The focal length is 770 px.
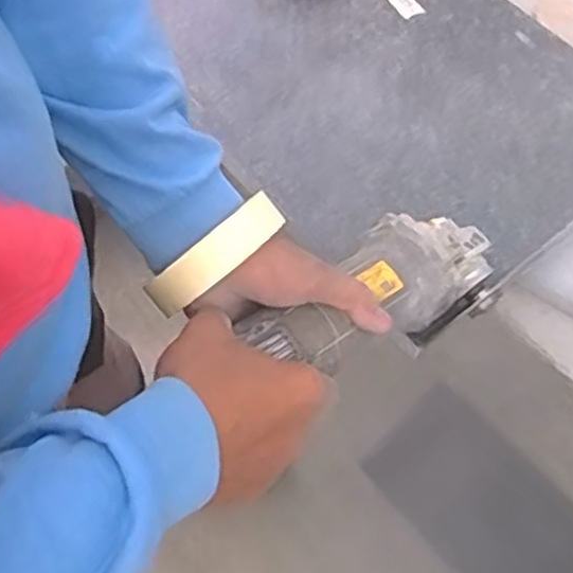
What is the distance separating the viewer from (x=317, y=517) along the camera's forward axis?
4.294 ft

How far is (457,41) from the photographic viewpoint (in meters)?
0.744

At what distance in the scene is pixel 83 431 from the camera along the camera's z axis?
1.108ft

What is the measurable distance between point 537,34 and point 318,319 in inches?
17.77

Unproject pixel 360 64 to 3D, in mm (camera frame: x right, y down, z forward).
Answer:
(70, -212, 720)

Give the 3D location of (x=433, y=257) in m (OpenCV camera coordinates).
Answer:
(0.097, -0.021, 0.522)

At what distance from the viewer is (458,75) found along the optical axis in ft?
2.369

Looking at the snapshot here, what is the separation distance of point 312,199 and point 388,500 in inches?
32.27

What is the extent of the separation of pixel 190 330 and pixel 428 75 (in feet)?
1.375

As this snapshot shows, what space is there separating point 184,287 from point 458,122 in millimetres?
346

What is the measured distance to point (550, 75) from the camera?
733mm

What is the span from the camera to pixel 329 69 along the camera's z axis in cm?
71.2

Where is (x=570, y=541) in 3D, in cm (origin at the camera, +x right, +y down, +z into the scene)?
(47.2, 42.0, 139.2)

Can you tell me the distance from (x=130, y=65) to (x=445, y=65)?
417 mm

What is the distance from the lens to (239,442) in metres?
0.388

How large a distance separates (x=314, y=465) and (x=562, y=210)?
0.787 m

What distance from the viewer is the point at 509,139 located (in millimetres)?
690

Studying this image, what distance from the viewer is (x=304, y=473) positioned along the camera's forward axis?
4.355 feet
